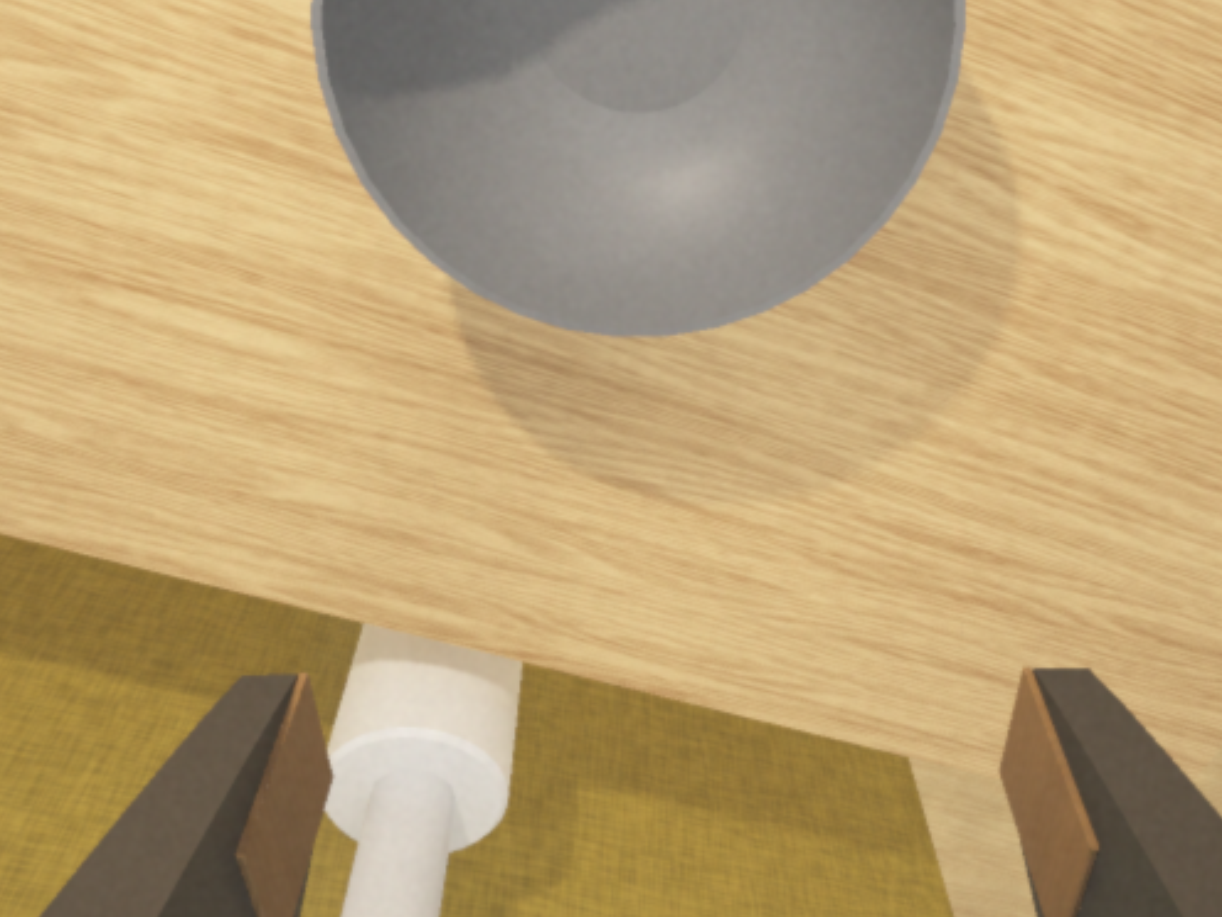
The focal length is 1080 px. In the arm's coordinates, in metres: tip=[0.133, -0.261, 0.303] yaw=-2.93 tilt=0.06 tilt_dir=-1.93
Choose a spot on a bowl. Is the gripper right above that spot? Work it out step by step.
Bowl: at (639, 6)
Going straight down, the gripper lands at: (633, 47)
Error right in the picture ≈ 0.002 m
Error up in the picture ≈ 0.014 m
Picture right, in the arm's axes = (cos(yaw), sin(yaw)) = (cos(-2.93), sin(-2.93)) = (-0.978, -0.210)
Picture up, in the arm's axes = (-sin(yaw), cos(yaw)) = (0.210, -0.978)
Move = error right × picture right + error up × picture up = 0.002 × (-0.978, -0.210) + 0.014 × (0.210, -0.978) = (0.001, -0.014) m
Goal = tip + move = (0.133, -0.261) + (0.001, -0.014) = (0.134, -0.275) m
Distance to move = √(0.001² + (-0.014)²) = 0.014 m
Lined up (within 0.02 m)? 0.014 < 0.02, so yes
